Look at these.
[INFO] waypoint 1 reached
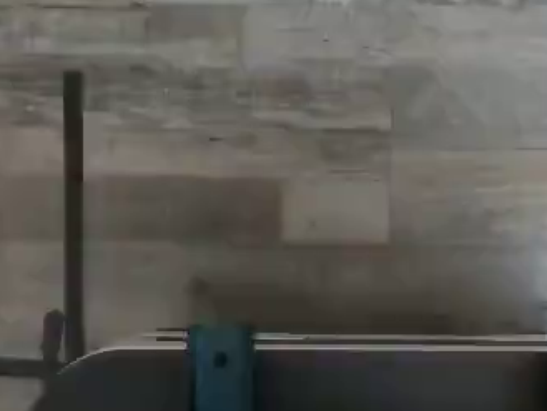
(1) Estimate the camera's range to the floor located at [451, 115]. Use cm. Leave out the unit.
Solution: 98.0
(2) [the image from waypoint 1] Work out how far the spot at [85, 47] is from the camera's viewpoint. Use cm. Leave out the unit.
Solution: 101.0
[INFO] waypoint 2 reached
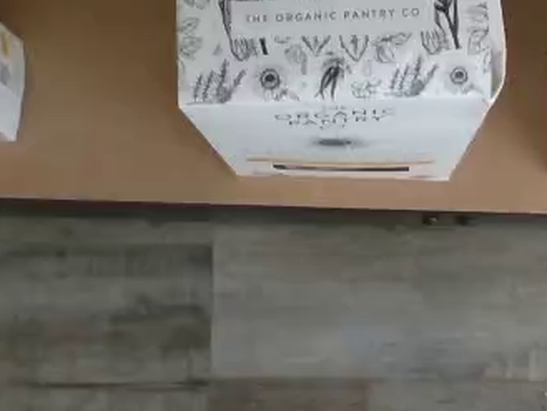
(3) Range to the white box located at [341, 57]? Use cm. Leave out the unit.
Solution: 37.4
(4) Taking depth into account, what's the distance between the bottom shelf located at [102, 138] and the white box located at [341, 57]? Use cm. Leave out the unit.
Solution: 23.1
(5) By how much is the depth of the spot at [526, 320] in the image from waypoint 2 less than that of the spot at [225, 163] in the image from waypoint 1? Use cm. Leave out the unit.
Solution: 39.2
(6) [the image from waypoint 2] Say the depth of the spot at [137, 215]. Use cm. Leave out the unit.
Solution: 63.8
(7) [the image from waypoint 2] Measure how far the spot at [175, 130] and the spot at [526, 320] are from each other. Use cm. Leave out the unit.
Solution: 24.1
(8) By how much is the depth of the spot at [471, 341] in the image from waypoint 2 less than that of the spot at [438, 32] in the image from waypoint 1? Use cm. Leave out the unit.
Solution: 37.4
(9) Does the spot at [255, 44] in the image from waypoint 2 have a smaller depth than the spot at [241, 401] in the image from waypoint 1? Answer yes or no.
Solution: Yes.
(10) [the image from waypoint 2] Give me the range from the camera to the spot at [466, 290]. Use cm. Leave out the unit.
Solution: 61.3
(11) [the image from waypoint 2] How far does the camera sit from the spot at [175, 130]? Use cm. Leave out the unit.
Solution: 56.6
